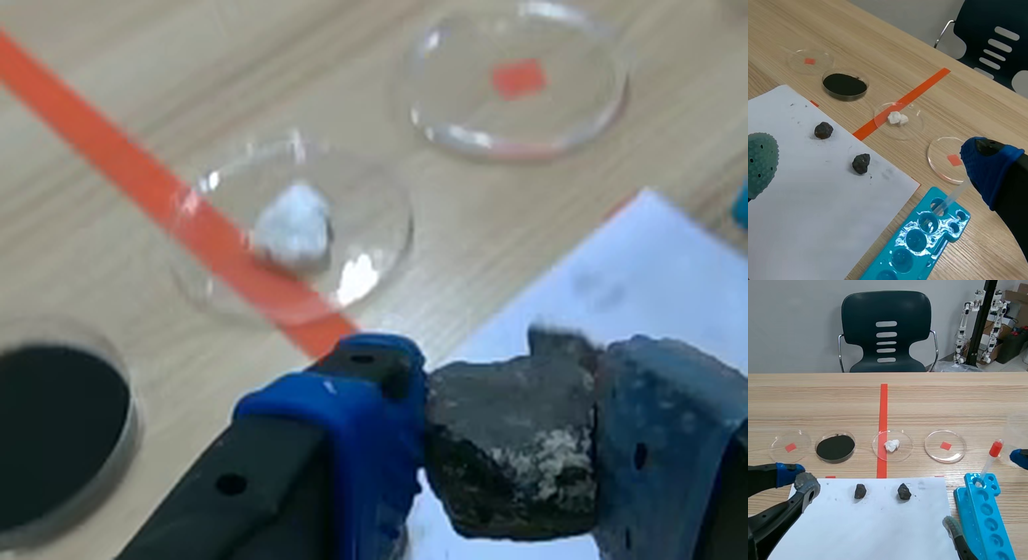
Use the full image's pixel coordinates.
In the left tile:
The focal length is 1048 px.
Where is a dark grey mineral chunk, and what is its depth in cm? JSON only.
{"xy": [510, 447], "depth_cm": 14.2}
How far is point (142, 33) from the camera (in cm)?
46.4
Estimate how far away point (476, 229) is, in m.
0.379
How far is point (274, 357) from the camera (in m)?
0.353
